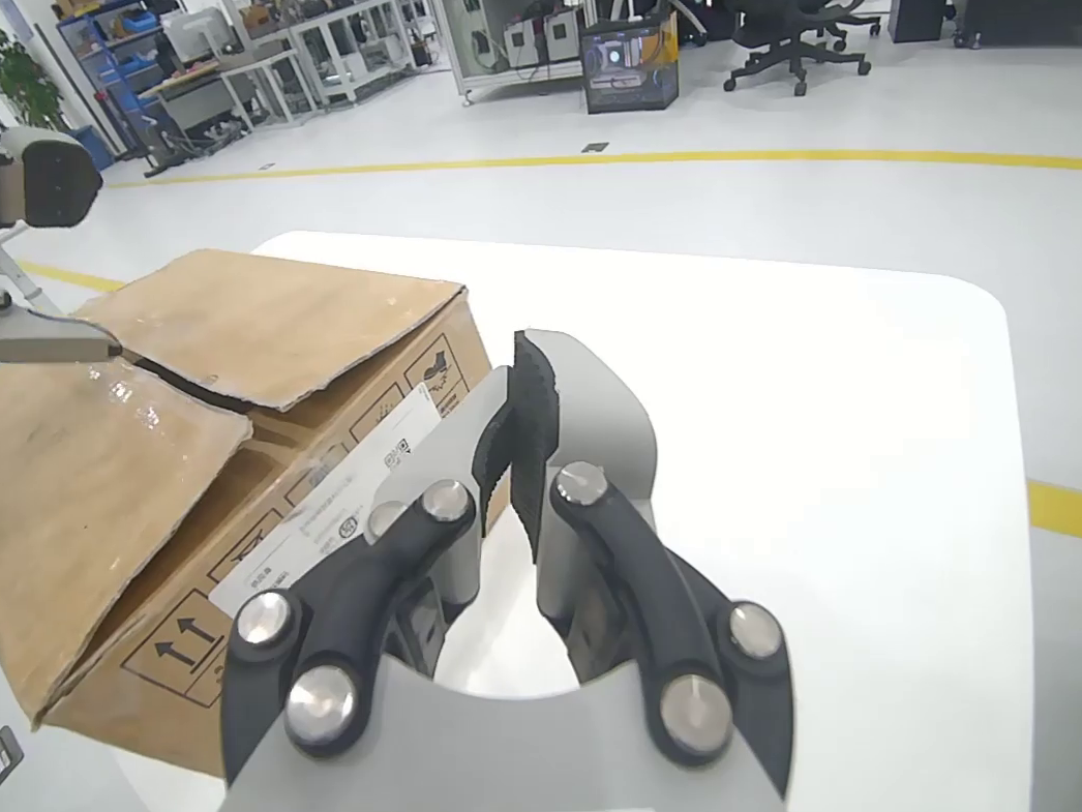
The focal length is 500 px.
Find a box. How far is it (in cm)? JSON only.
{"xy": [104, 492], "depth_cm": 20.4}
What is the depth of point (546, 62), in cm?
318.1
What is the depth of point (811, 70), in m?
2.565
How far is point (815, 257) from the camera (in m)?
1.451
